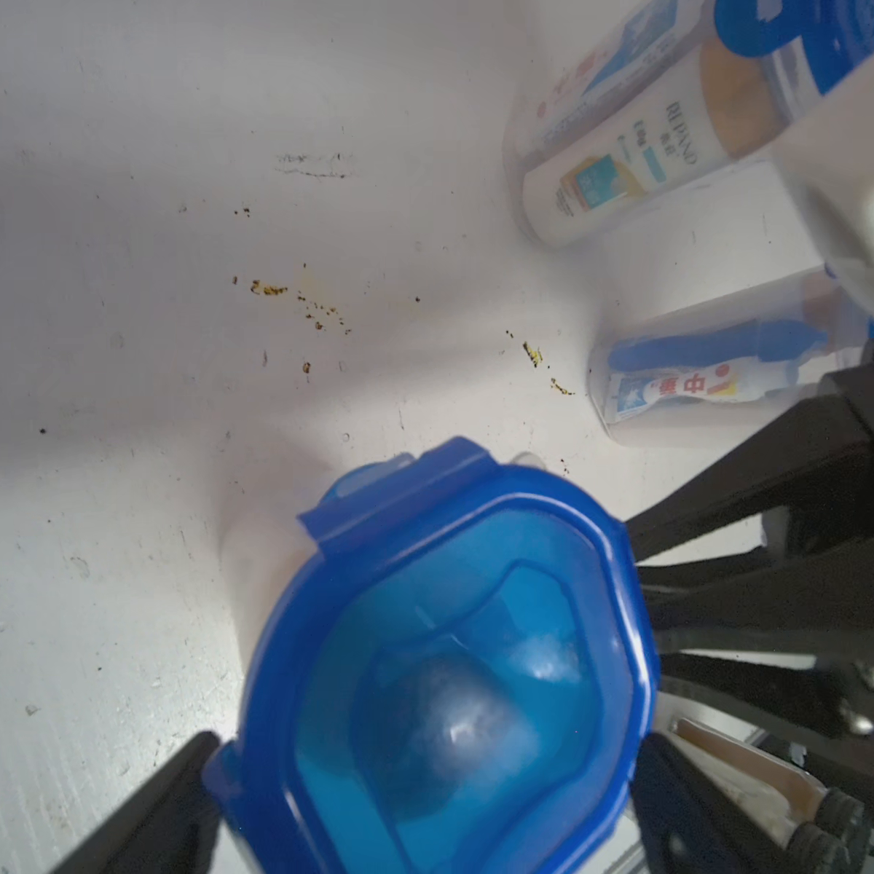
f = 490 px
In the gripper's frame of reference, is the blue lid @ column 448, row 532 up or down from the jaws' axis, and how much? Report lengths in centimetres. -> 4.1 up
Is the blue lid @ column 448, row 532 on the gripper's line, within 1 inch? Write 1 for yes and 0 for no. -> 0
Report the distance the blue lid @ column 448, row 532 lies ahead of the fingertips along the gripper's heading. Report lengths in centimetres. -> 0.8
